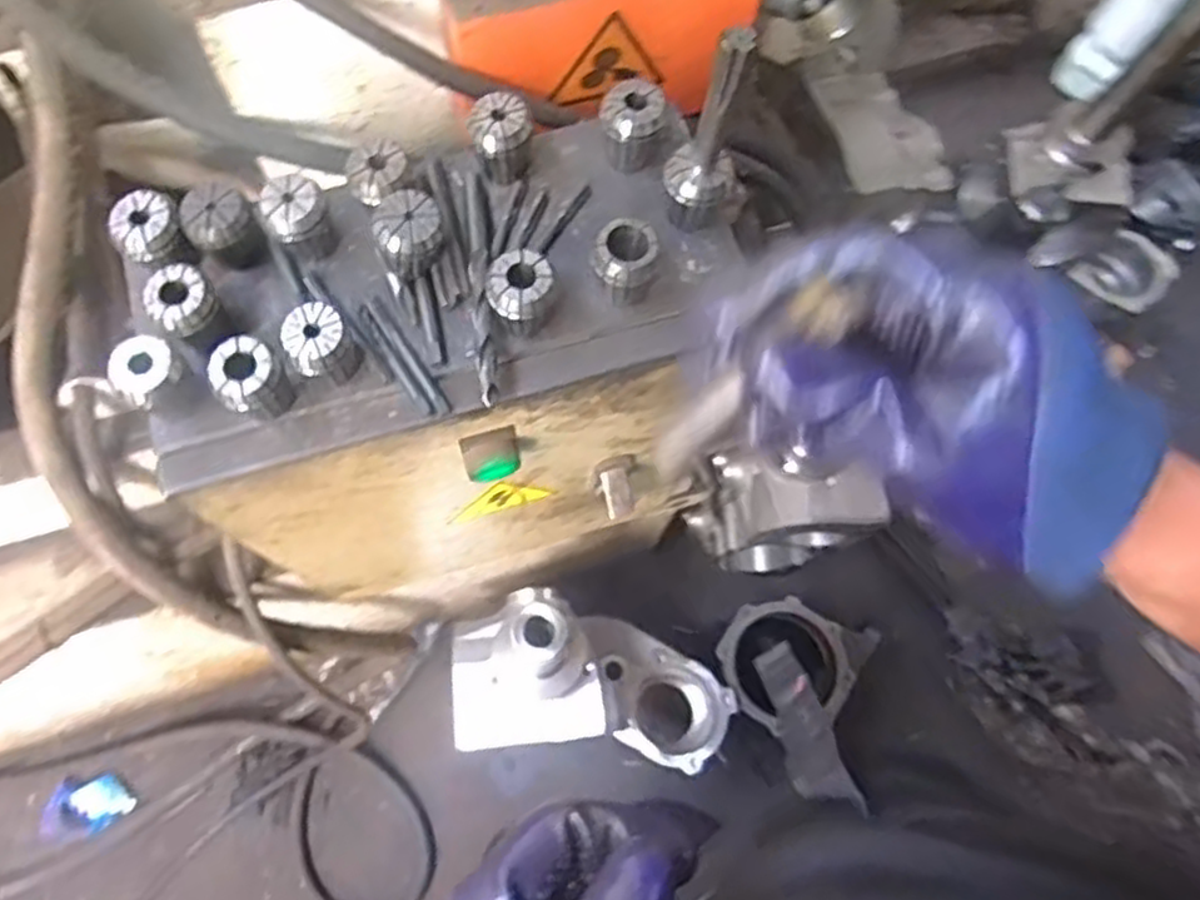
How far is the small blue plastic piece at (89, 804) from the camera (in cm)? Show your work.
Opposite edges: (41, 816), (138, 801)
True size ≈ 14.4 cm
Size in the image = sqrt((138 - 41)^2 + (816 - 801)^2) = 98 px
Focal length ≈ 870 px
Depth = focal length * true size / size in the image = 870 * 14.4 / 98 = 127.8 cm
